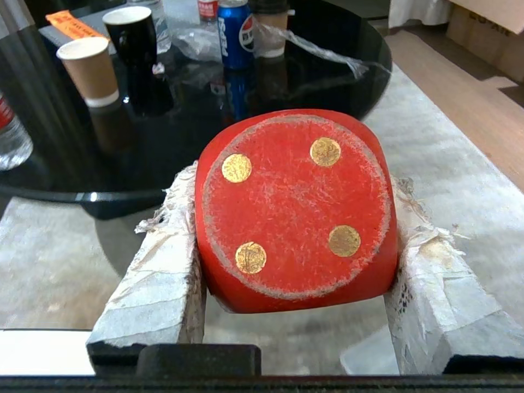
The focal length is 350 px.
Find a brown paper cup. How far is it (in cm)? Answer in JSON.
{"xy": [83, 53], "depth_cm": 55.7}
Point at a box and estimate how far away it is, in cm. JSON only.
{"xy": [502, 29], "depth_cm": 144.7}
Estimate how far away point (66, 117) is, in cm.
60.2
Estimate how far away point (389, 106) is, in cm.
135.2
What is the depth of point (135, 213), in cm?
102.5
